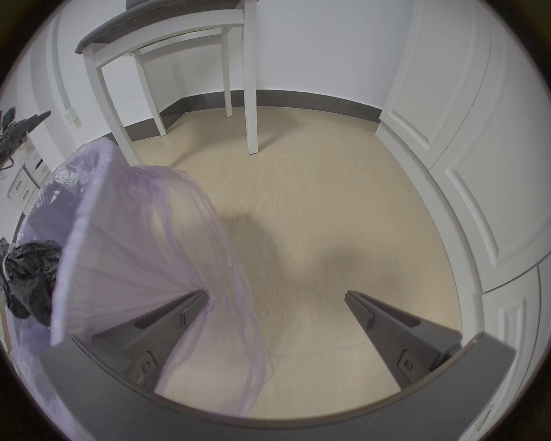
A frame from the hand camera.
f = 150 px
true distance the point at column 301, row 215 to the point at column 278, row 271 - 13.1 centimetres
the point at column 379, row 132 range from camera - 56.3 centimetres
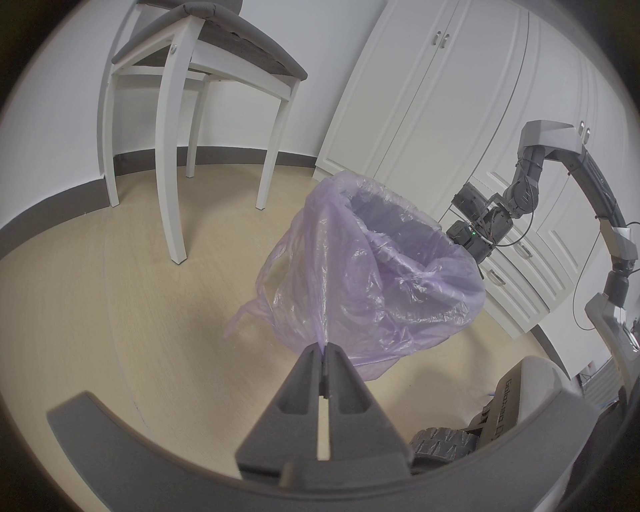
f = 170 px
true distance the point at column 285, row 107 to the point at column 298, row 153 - 80.4 centimetres
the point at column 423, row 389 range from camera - 27.9 centimetres
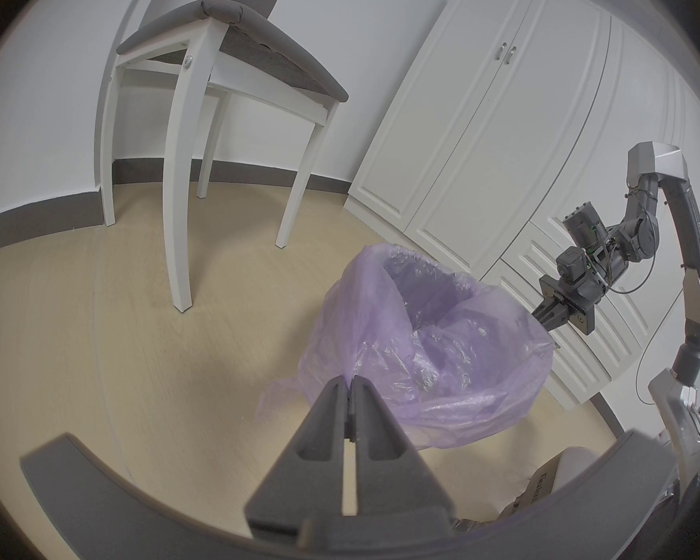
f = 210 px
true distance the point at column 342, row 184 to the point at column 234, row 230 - 91.9 centimetres
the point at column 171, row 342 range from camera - 25.7 centimetres
